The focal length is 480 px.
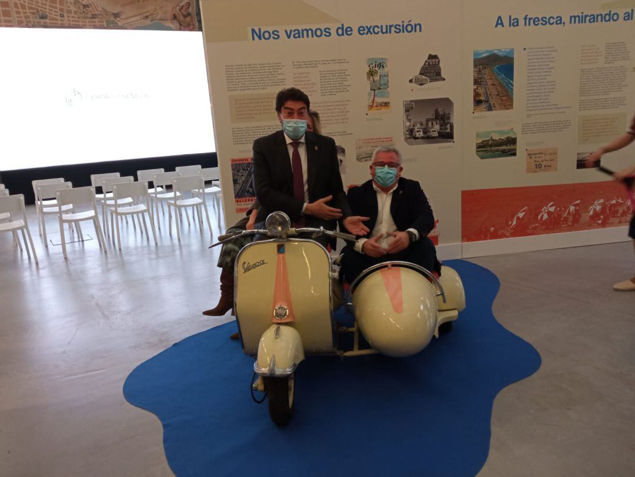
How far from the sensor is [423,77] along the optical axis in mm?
4508

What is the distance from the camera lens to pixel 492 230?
4.94 m

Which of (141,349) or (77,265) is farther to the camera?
(77,265)

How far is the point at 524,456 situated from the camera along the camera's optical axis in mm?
2021

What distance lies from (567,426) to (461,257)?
2.83 metres

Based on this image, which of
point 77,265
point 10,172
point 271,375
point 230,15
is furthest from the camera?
point 10,172

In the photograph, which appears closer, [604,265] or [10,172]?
[604,265]

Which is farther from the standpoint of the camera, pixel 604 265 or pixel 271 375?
pixel 604 265

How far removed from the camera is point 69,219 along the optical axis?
612cm

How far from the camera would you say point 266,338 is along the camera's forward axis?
7.41ft

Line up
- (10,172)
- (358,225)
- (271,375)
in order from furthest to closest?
(10,172)
(358,225)
(271,375)

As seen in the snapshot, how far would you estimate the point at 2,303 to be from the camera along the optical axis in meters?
4.48

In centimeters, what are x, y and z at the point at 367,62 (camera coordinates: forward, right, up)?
(441, 46, 162)

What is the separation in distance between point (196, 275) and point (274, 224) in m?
2.70

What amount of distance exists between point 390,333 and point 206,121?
35.0 ft

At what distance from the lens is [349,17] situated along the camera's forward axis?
4.31 metres

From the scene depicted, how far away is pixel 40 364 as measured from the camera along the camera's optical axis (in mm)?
3186

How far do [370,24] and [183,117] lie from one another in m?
8.20

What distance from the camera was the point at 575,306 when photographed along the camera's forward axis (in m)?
3.52

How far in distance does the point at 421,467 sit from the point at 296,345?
2.45 feet

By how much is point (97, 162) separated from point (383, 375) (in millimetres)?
10222

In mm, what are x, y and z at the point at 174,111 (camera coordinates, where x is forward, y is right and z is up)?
(11414, -3393, 3030)

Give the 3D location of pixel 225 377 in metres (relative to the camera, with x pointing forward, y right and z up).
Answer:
(2.83, -0.54, -0.82)
